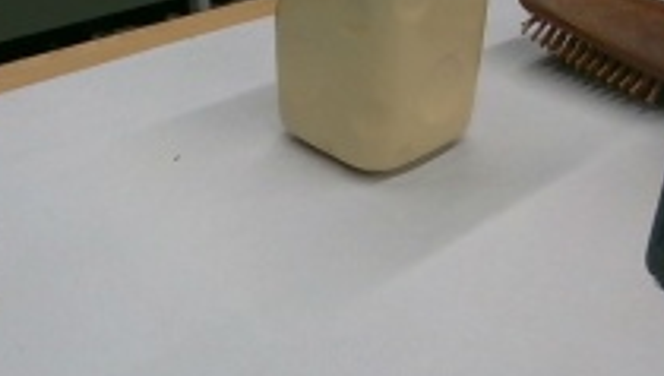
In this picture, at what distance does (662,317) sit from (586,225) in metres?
0.058

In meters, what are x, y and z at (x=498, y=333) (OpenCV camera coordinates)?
(0.059, 0.052, 0.255)

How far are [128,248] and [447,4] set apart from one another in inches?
6.93

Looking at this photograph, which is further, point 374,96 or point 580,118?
point 580,118

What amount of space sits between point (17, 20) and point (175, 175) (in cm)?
158.5

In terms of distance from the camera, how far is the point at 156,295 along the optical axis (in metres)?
0.265

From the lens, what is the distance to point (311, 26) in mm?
316

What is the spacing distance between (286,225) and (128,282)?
0.074m

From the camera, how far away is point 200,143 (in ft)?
1.211

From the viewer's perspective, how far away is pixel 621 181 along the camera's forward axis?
1.134ft

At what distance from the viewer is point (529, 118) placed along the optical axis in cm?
40.1

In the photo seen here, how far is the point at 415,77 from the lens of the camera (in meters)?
0.313

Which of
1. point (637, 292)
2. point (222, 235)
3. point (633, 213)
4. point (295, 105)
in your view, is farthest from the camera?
point (295, 105)

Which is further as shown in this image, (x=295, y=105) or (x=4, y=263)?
(x=295, y=105)

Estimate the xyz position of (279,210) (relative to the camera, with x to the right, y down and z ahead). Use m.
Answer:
(-0.025, 0.010, 0.318)

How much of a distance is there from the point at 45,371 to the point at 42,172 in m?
0.142

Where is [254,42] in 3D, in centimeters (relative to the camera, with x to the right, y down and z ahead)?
(-5.8, -10.7, 50.0)

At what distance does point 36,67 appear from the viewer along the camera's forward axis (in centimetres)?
49.1

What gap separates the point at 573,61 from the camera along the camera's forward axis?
1.458 ft

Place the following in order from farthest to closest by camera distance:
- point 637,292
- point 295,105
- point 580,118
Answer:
point 580,118
point 295,105
point 637,292

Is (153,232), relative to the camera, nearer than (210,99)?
Yes

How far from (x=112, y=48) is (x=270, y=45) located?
0.135 m

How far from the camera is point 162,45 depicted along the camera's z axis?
532 mm
